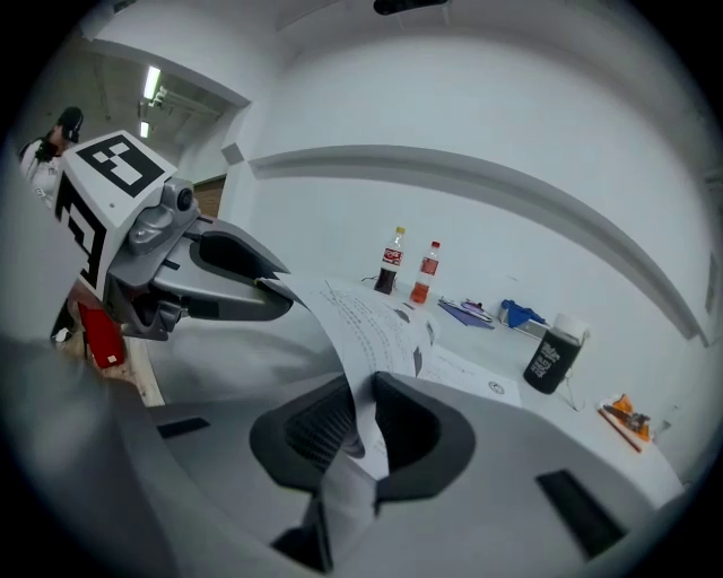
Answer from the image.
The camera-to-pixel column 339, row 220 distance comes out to 113.9 cm.
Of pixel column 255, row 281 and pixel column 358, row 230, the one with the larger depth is pixel column 358, row 230.
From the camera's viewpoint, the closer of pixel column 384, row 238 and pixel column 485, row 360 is pixel column 485, row 360.
